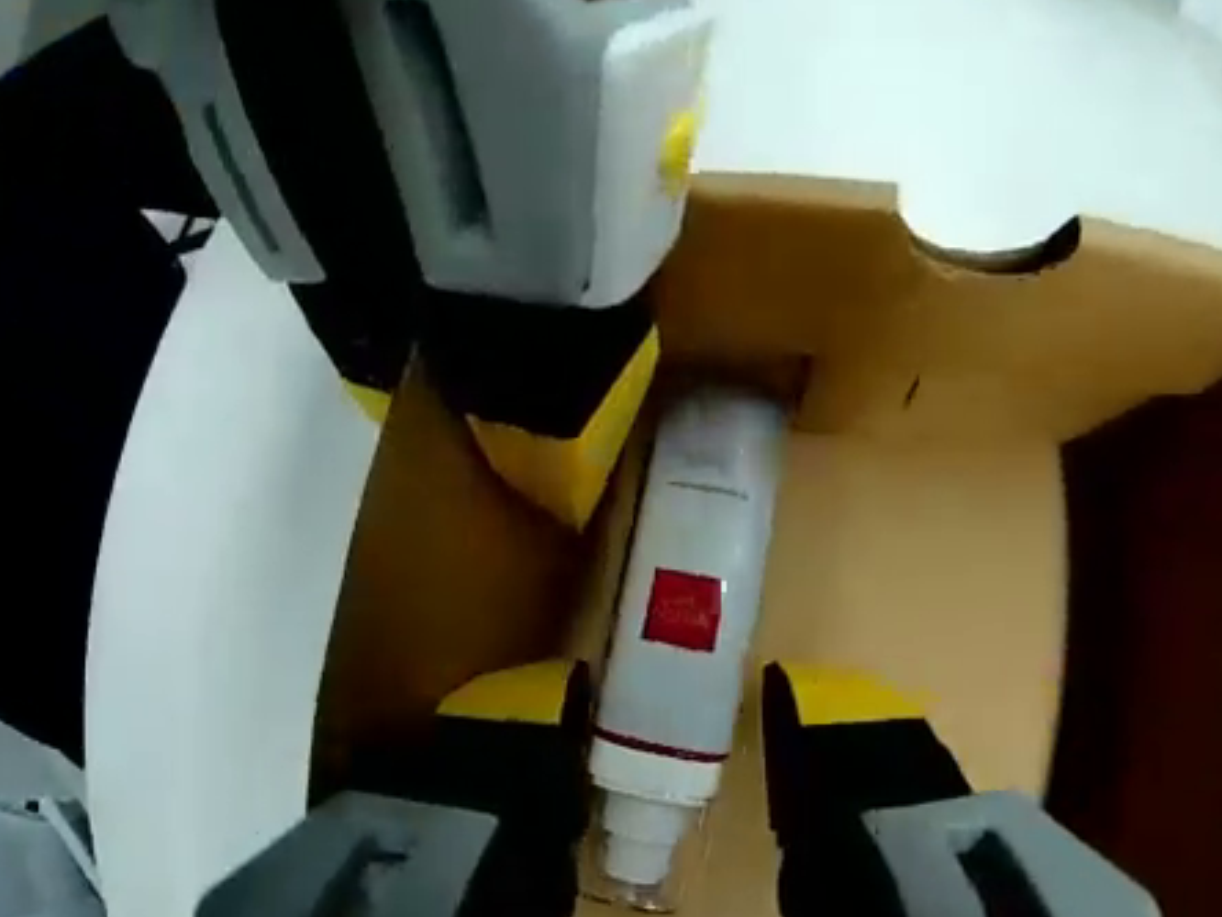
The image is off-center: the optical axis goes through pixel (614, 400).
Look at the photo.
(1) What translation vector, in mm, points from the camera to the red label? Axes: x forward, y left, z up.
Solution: (109, -6, -42)
